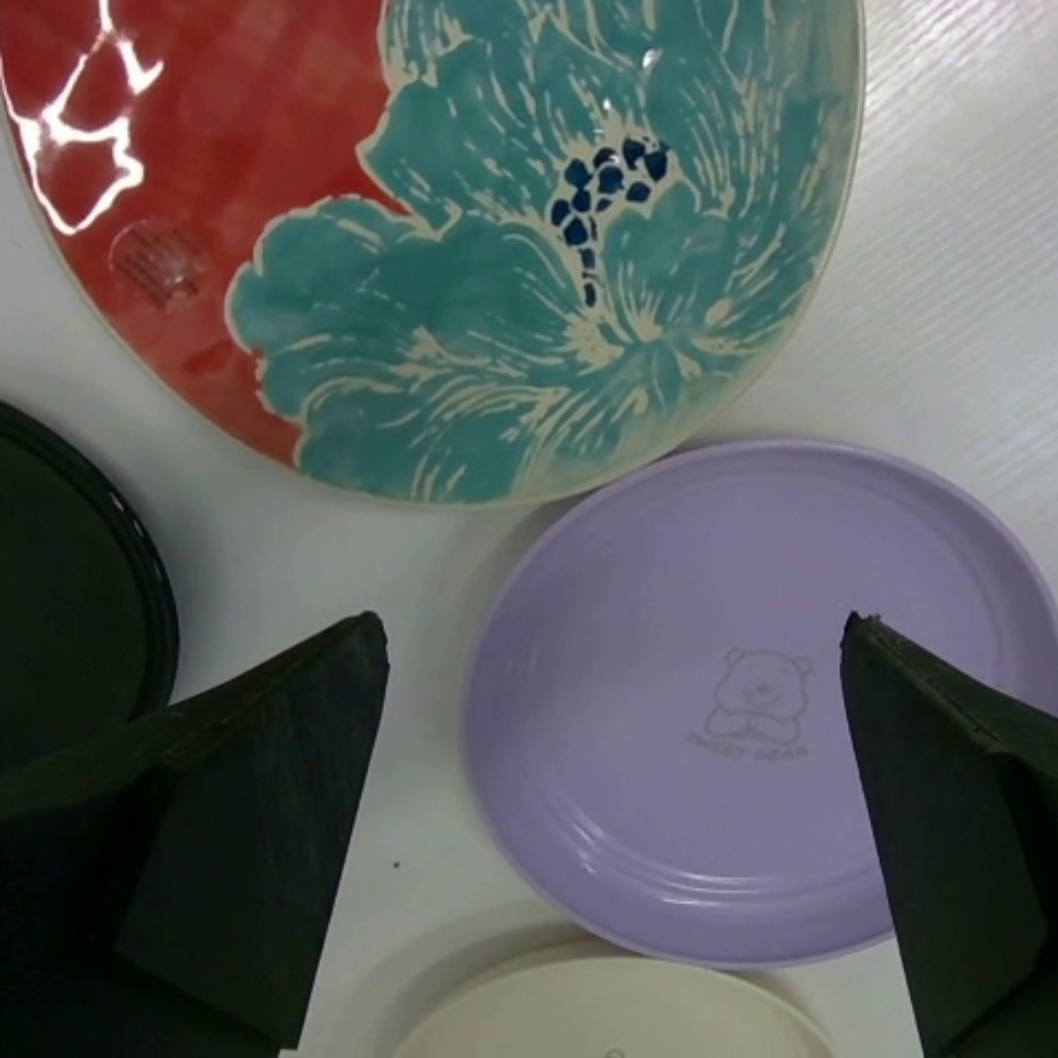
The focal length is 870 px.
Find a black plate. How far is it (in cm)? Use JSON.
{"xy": [56, 607], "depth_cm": 27.5}
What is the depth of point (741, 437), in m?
0.271
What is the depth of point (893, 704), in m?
0.119
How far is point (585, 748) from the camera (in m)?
0.310
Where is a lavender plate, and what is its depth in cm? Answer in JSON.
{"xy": [664, 770], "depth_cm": 31.4}
